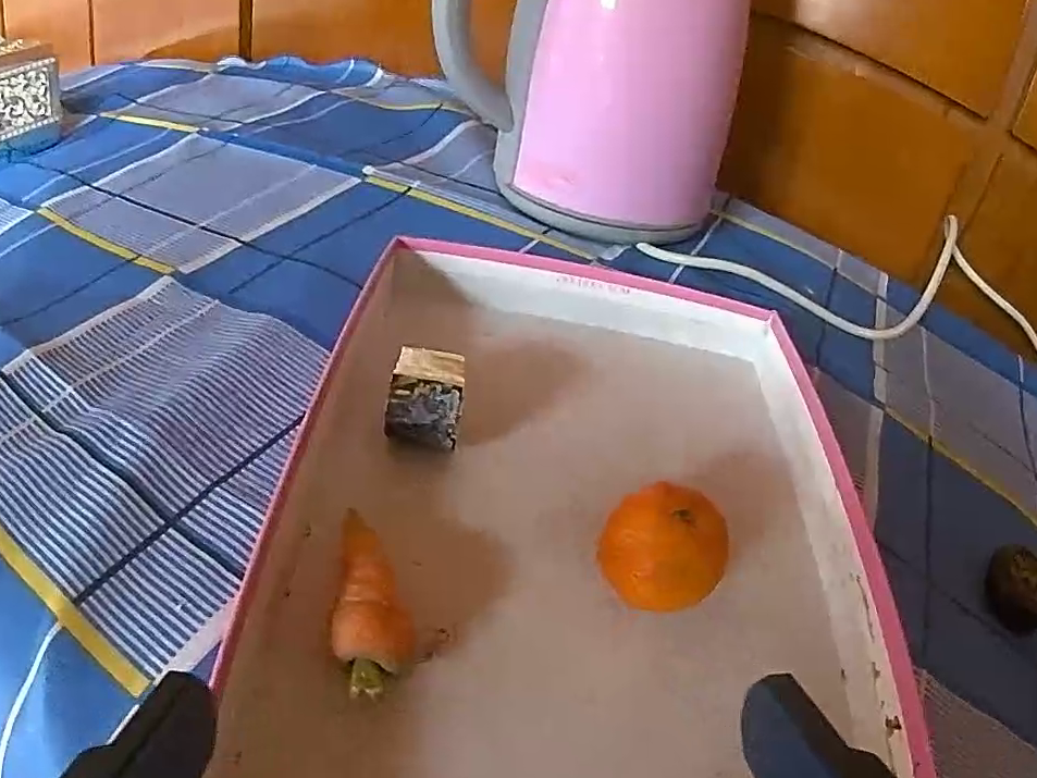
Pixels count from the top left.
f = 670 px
To drag a selection box from the center of the pink kettle to the center of the dark foil-topped cube at pixel (424, 406) in top-origin pixel coordinates, would the y displacement be negative or positive? Answer: positive
Under the rule 'ignore the pink kettle unless it is the nearer of it and the orange at pixel (666, 539) to the lens', is the pink kettle ignored? Answer: yes
